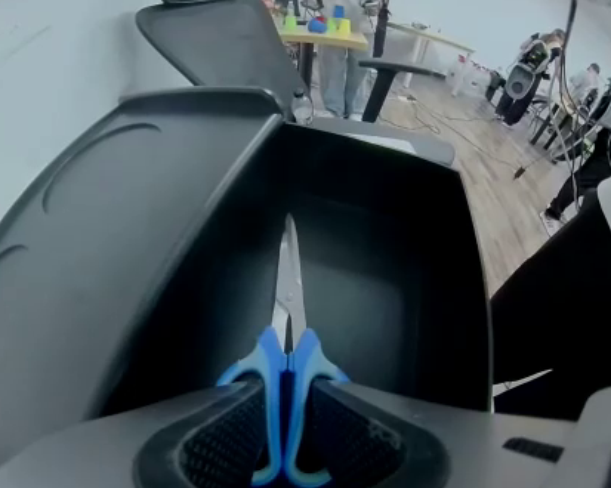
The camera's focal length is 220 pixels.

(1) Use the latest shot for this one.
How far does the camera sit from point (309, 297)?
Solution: 13 cm
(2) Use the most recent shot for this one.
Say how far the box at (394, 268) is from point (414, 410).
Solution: 10 cm
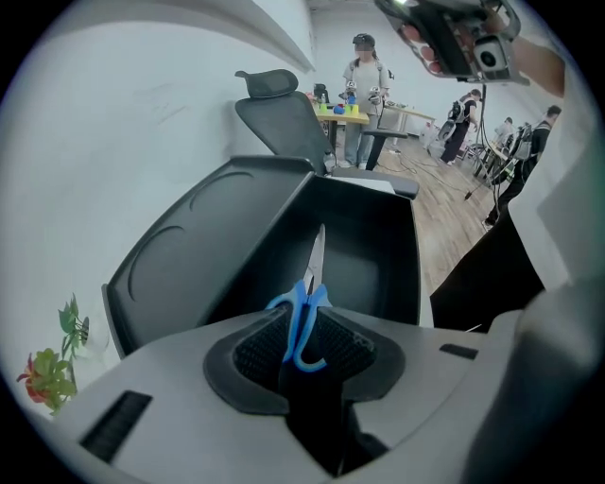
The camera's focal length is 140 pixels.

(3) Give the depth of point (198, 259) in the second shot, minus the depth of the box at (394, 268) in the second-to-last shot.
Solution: -5 cm
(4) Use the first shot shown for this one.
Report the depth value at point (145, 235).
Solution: 7 cm
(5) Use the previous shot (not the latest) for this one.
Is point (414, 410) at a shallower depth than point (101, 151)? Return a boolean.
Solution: true
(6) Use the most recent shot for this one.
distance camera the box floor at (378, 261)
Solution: 15 cm
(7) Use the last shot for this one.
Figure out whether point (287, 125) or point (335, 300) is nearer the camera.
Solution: point (335, 300)
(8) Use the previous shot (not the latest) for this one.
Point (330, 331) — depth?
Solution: 12 cm
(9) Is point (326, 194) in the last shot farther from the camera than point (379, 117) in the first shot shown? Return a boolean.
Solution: false
